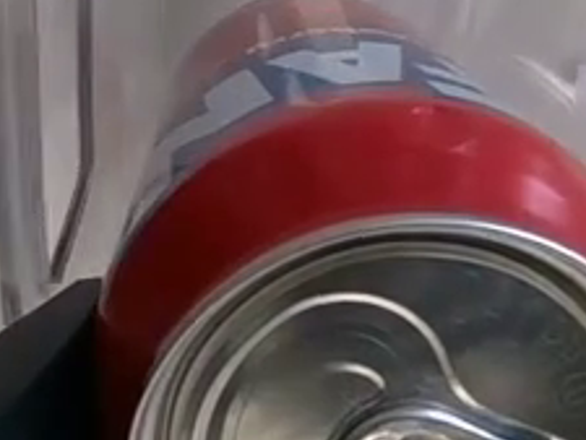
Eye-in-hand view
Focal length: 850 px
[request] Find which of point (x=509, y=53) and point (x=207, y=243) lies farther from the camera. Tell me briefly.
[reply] Point (x=509, y=53) is the more distant one.
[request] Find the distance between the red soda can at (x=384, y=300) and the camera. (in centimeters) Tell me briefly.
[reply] Roughly 8.4 cm.
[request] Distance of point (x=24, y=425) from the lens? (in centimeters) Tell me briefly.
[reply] Depth: 7.7 cm.
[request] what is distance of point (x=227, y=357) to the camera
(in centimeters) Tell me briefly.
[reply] Roughly 8.4 cm from the viewpoint.
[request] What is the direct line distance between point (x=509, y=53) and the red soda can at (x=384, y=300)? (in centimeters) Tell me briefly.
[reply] About 14.7 cm.
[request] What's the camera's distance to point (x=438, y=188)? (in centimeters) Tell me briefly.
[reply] Close to 8.5 cm.
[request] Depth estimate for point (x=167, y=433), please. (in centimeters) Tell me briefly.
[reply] The depth is 8.5 cm.
